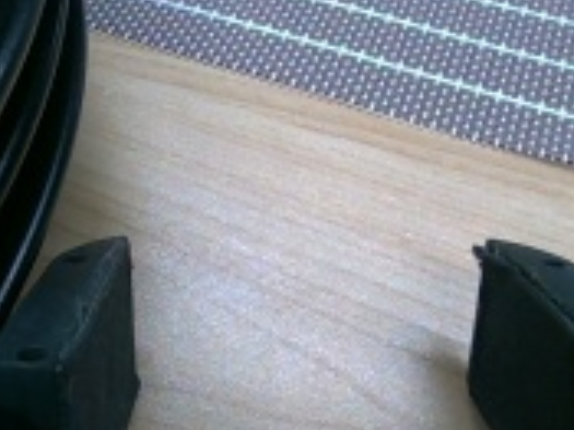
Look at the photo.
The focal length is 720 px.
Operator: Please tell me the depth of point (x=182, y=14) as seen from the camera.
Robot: about 150mm
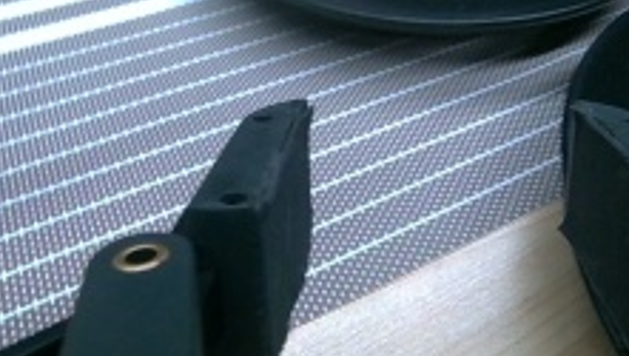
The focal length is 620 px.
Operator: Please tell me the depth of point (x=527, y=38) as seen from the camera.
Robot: about 232mm
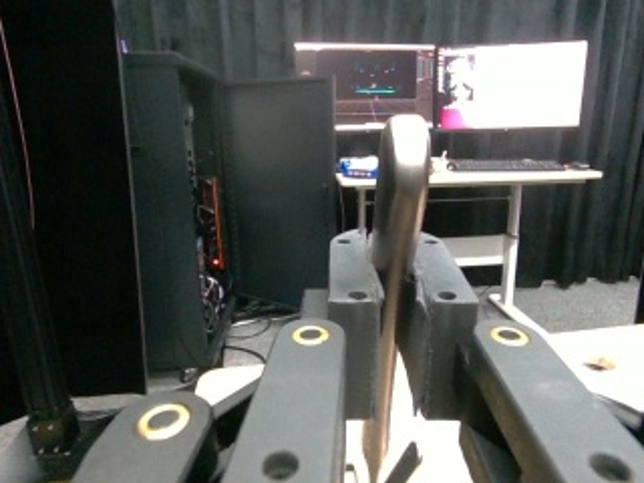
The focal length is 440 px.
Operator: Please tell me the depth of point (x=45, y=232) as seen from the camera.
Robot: about 1224mm
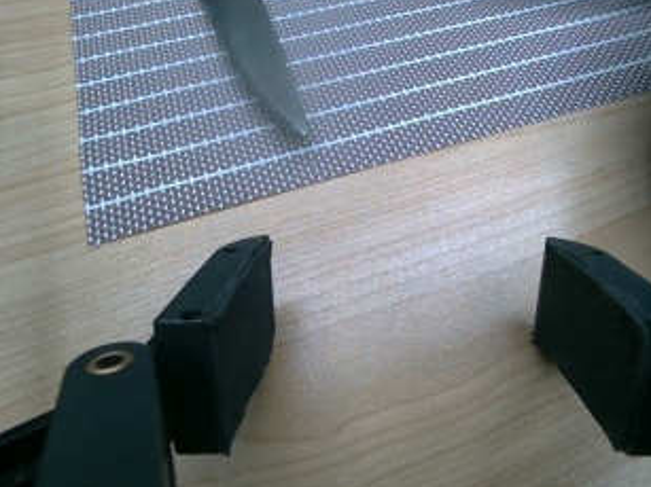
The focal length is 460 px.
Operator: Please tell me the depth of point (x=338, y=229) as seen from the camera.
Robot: about 120mm
